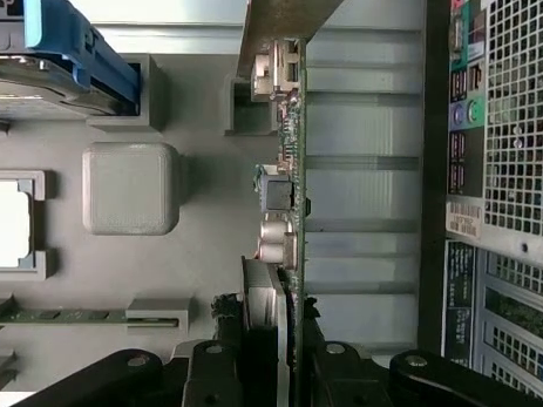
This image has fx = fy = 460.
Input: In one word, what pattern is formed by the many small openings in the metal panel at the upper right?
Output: Grid
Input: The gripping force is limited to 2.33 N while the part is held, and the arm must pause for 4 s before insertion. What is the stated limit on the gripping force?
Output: 2.33 N
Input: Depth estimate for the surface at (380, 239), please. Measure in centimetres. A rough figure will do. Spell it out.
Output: thirty centimetres
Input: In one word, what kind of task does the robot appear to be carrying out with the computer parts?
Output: Assembly
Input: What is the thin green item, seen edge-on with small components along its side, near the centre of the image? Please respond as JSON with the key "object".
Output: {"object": "circuit board"}
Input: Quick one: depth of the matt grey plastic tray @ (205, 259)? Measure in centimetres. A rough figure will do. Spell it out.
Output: twenty-eight centimetres
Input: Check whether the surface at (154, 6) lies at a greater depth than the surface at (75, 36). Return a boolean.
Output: true
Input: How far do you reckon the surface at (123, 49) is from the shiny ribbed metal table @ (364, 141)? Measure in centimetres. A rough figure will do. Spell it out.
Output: sixteen centimetres
